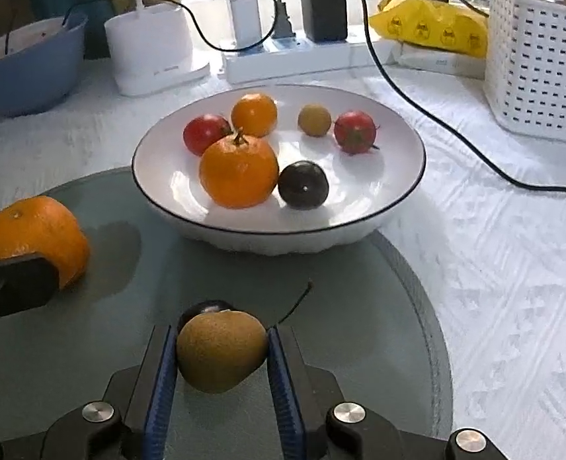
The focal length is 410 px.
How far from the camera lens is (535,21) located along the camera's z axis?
0.23 meters

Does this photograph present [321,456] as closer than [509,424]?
Yes

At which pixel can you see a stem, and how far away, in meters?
[297, 304], 0.176 meters

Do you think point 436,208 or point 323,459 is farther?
point 436,208

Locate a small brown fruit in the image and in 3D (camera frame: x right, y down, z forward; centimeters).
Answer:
[221, 350], at (-1.6, 3.3, 10.8)

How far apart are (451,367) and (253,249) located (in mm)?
106

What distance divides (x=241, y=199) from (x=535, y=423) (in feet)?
0.60

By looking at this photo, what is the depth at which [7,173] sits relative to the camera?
0.29 meters

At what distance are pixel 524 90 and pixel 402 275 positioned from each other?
0.20m

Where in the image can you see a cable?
[524,184]

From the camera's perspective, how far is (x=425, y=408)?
0.15 meters

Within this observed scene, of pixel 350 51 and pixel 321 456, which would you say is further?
pixel 350 51

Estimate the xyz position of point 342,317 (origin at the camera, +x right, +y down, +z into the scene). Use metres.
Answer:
(0.028, 0.040, 0.183)

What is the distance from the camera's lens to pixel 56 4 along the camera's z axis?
433 mm

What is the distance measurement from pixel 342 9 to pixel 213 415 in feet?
1.23

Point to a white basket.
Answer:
(547,61)

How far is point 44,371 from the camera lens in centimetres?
16.2

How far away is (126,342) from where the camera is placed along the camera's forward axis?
0.575 feet

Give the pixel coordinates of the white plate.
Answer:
(399, 186)

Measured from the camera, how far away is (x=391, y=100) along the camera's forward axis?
1.108 ft

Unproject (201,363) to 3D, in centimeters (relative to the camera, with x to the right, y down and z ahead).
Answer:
(-2.2, 3.7, 10.7)

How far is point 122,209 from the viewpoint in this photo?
24.5cm
